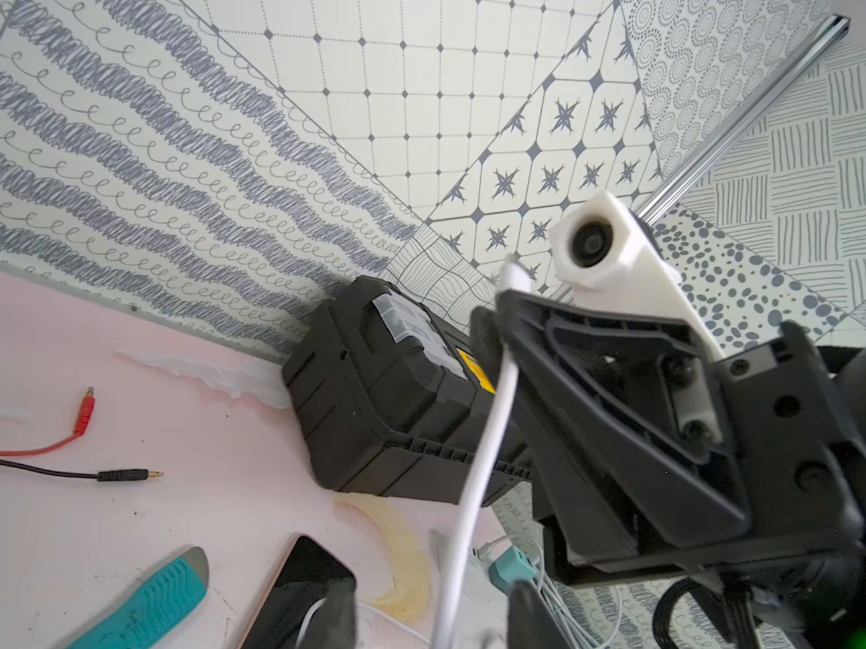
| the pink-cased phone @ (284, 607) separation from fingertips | 32.0 centimetres |
